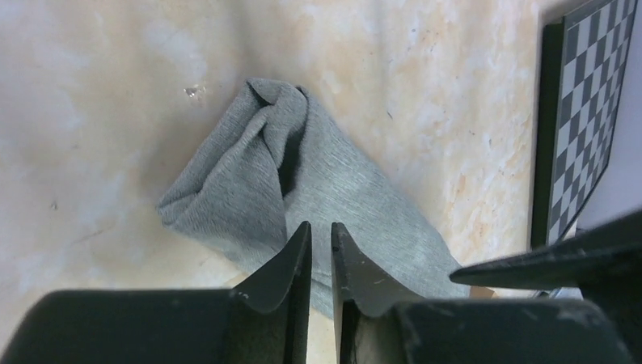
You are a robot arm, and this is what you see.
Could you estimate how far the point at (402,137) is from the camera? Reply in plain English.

Measured from the camera, the point at (402,137) is 24.0 cm away.

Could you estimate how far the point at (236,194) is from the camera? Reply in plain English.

Measured from the camera, the point at (236,194) is 15.4 cm away.

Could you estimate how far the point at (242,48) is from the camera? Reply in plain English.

Measured from the camera, the point at (242,48) is 15.3 cm away.

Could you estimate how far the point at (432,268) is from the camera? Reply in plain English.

Measured from the camera, the point at (432,268) is 27.7 cm away.

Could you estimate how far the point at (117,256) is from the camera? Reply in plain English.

Measured from the camera, the point at (117,256) is 13.7 cm away.

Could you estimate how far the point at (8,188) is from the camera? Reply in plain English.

Measured from the camera, the point at (8,188) is 11.1 cm away.

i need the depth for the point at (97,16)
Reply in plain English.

The point at (97,16) appears at a camera distance of 11.7 cm.

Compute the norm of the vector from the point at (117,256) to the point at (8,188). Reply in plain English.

The estimated distance from the point at (8,188) to the point at (117,256) is 4.2 cm.

